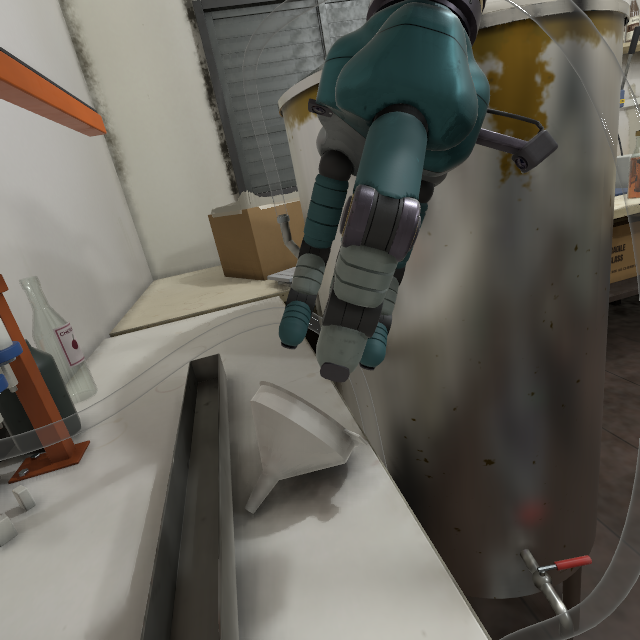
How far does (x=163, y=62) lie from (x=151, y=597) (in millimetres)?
2210

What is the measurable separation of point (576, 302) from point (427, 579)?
0.519 meters

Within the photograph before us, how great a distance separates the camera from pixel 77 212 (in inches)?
51.03

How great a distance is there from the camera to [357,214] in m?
0.202

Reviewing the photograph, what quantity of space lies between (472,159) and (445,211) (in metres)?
0.077

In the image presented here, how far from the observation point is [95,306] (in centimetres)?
123.9

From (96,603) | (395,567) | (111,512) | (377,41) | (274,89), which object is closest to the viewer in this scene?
(377,41)

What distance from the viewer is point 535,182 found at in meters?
0.566

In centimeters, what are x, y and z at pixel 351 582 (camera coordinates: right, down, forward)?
(2.8, 23.2, 34.8)

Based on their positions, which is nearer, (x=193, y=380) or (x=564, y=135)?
(x=564, y=135)

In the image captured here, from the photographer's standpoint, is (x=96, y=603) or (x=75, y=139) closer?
(x=96, y=603)

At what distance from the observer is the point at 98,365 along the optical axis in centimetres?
101.5

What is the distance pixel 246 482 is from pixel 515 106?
0.606 metres

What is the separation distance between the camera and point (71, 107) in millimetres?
420

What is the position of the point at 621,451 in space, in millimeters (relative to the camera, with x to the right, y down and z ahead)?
(1209, 527, 1585)

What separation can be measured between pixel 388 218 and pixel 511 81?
1.529 feet

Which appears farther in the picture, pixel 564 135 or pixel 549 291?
pixel 549 291

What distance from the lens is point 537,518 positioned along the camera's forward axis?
0.772m

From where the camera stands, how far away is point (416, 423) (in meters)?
0.746

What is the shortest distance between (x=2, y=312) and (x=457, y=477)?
0.793m

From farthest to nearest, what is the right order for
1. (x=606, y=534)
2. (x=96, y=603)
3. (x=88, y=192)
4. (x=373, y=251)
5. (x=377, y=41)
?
(x=88, y=192), (x=606, y=534), (x=96, y=603), (x=377, y=41), (x=373, y=251)

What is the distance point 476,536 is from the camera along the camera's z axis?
794mm

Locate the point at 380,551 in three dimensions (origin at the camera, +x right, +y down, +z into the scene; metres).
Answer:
(0.057, 0.218, 0.371)
